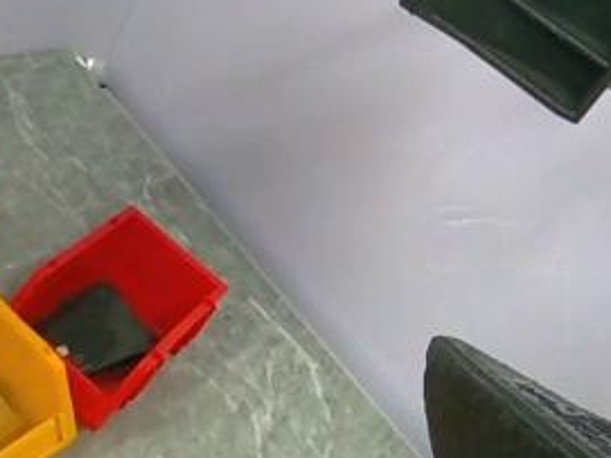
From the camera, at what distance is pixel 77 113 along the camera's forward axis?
3.201 feet

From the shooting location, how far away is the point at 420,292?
2.961ft

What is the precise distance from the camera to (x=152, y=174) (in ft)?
3.190

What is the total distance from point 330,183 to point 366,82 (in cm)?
11.5

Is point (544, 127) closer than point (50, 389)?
No

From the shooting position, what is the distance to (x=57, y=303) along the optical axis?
0.747 meters

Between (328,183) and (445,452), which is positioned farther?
(328,183)

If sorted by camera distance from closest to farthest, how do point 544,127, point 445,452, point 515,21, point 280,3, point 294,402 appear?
point 445,452, point 515,21, point 544,127, point 294,402, point 280,3

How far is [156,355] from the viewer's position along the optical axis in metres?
0.692

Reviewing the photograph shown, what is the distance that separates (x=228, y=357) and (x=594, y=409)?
33.3cm

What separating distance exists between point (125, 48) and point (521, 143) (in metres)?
0.507

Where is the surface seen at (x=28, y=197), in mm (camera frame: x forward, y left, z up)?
(845, 273, 31)

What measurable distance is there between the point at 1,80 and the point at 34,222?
210 millimetres

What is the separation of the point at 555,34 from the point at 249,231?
0.706m

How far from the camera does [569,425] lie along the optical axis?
0.104m

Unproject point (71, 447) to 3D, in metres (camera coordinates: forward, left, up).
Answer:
(0.683, 0.186, -0.174)

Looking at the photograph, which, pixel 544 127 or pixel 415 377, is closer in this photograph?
pixel 544 127

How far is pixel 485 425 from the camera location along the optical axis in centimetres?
12.0

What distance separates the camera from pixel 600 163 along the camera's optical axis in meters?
0.770

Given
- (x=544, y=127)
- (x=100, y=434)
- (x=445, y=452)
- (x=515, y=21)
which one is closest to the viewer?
(x=445, y=452)

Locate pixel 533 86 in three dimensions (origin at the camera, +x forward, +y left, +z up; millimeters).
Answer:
(341, -83, 53)

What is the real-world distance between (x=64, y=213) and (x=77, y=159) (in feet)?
0.292

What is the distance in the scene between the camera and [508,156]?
0.816 m
